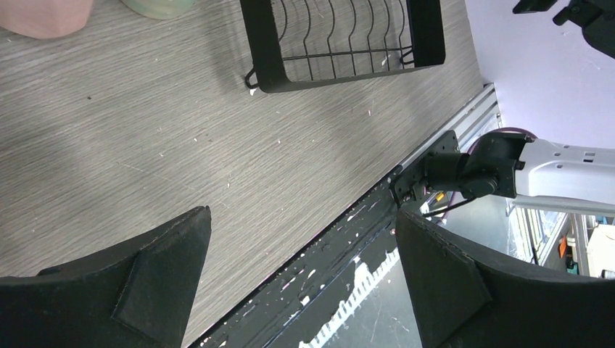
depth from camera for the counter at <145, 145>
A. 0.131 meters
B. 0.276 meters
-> B.
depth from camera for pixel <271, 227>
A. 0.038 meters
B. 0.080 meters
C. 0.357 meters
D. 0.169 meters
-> C.
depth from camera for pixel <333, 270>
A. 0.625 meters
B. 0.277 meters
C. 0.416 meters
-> C.
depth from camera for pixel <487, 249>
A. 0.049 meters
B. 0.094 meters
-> B.
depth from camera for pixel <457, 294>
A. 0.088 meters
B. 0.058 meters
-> A.
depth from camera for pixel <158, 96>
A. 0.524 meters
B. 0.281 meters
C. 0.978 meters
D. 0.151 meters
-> B.
